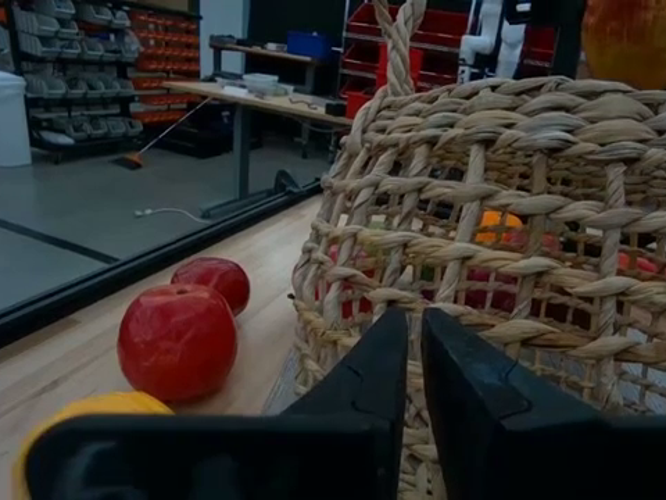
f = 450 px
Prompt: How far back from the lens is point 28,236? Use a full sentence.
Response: From the viewpoint of this photo, point 28,236 is 223.2 cm away.

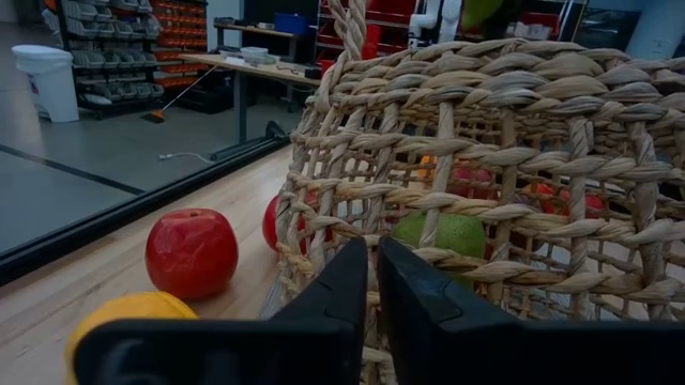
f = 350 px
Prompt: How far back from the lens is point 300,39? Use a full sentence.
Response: From the viewpoint of this photo, point 300,39 is 389.4 cm away.

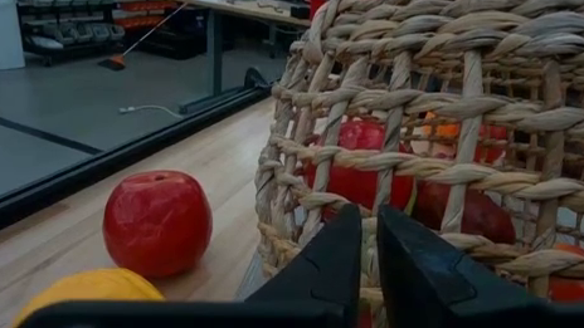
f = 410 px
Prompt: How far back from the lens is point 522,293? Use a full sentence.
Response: From the viewpoint of this photo, point 522,293 is 5.9 cm away.

